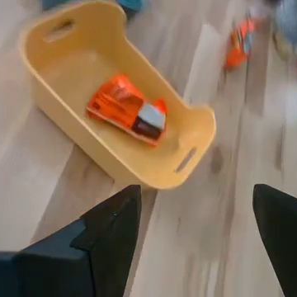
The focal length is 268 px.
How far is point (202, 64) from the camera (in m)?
0.349
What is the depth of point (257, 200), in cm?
10.3
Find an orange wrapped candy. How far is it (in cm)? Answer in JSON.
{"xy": [129, 111], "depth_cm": 23.4}
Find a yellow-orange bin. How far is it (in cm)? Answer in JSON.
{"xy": [68, 61], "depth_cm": 23.8}
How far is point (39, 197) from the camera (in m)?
0.204
